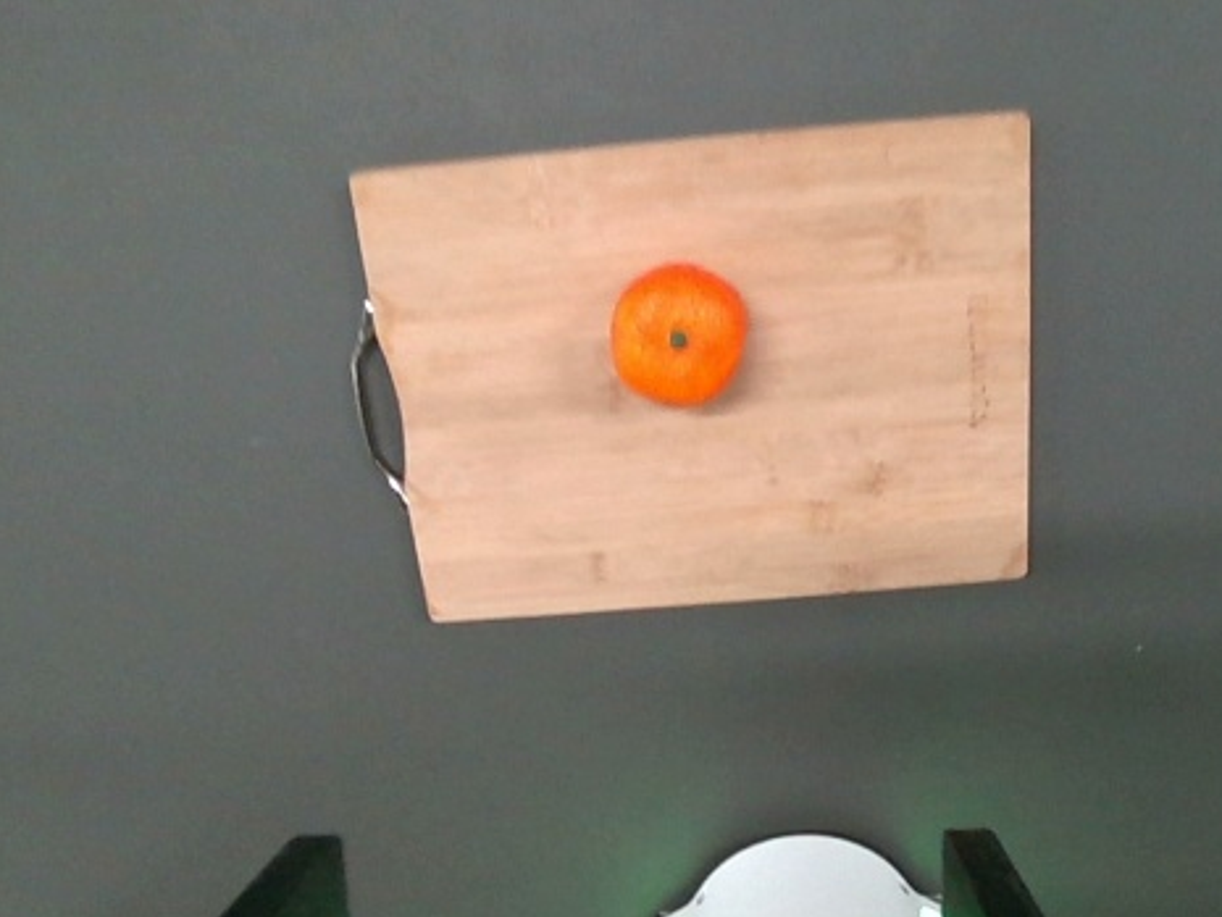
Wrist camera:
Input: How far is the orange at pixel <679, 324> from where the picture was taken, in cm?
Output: Close to 46.0 centimeters.
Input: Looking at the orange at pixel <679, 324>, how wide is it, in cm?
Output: I'd put it at 6.1 centimeters.
